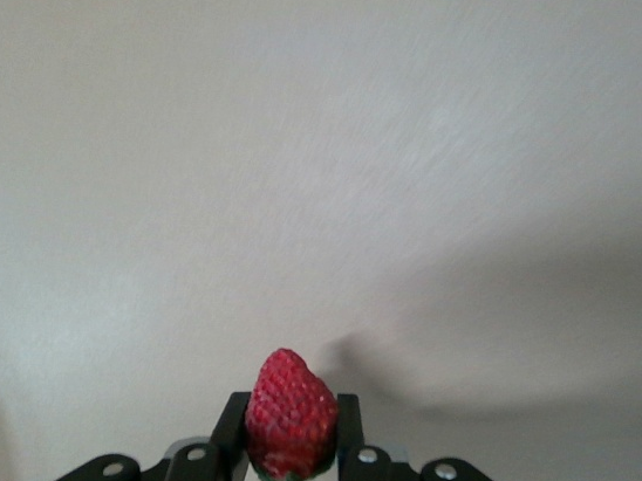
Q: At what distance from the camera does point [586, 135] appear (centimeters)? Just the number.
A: 13.7
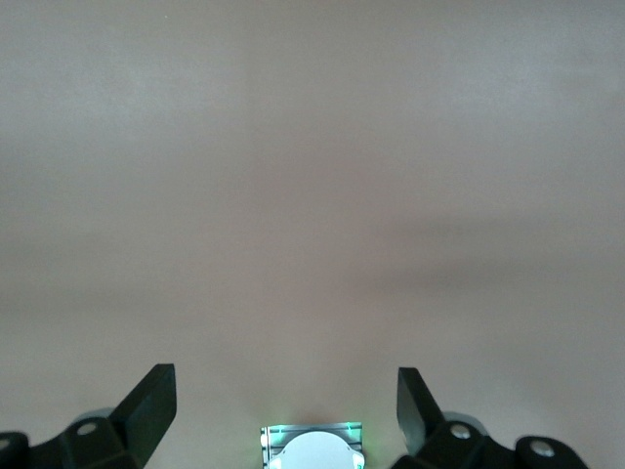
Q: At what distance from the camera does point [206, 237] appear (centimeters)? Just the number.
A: 62.5
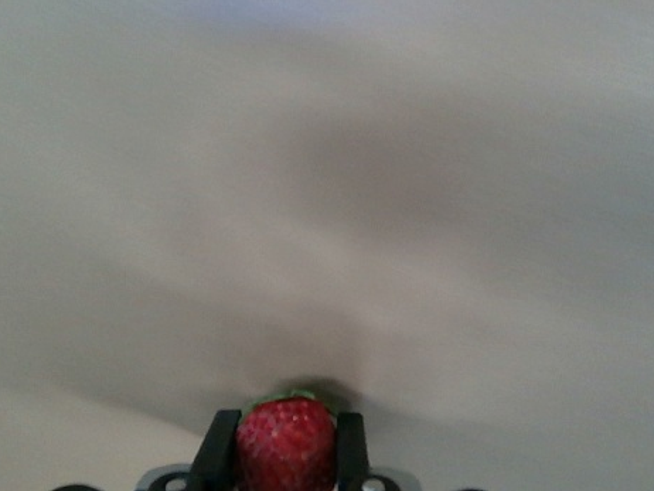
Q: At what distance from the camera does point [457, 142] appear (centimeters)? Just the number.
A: 12.6
